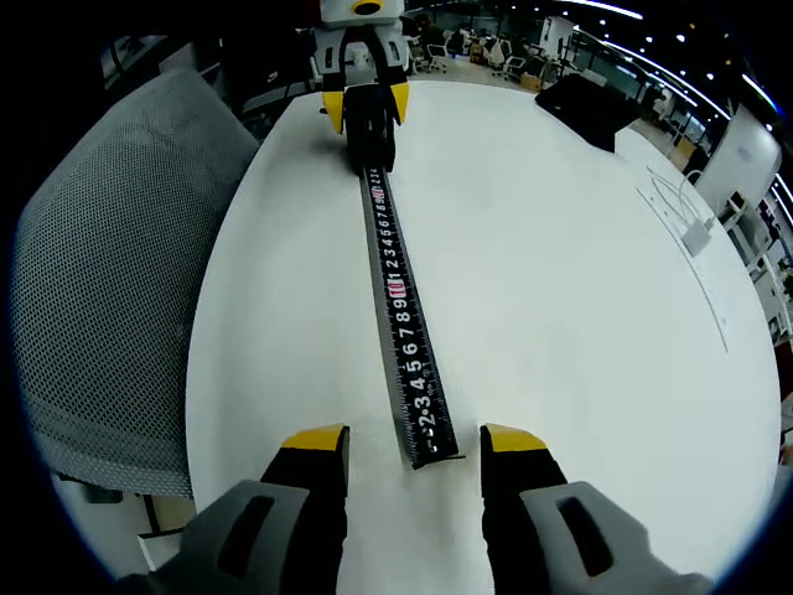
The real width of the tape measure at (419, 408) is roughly 3 cm.
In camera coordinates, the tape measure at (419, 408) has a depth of 13 cm.
